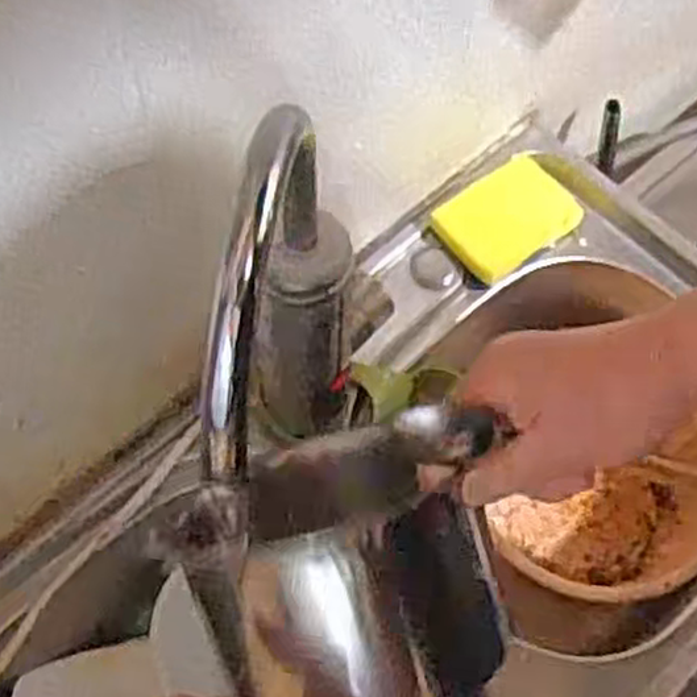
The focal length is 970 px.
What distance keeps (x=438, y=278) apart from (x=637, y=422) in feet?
1.111

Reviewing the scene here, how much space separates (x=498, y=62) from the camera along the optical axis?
729mm

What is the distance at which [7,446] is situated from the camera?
59.8 cm

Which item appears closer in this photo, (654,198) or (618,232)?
(618,232)

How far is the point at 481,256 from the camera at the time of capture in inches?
30.32

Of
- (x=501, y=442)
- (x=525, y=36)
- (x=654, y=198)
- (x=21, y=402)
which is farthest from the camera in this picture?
(x=654, y=198)

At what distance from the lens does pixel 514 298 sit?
2.517 feet

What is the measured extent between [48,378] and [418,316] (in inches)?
11.20

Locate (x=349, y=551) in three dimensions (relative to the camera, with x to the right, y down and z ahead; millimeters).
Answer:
(1, 91, 434)

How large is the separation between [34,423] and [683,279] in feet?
1.627

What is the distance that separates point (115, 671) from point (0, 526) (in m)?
0.188

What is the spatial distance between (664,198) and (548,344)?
762mm

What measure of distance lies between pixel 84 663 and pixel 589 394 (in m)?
0.481

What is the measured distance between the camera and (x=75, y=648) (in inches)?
28.90

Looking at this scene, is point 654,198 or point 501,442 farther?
point 654,198

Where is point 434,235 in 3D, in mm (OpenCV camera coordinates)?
(68, -89, 765)

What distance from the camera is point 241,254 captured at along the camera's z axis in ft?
1.210

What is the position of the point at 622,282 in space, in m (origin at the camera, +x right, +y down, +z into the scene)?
(0.220, -0.053, 0.777)

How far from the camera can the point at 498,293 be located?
765 millimetres

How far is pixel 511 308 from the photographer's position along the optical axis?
0.765 m

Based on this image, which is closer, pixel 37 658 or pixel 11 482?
pixel 11 482

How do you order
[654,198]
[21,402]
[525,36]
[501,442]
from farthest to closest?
[654,198]
[525,36]
[21,402]
[501,442]

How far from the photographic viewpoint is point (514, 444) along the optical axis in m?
0.446
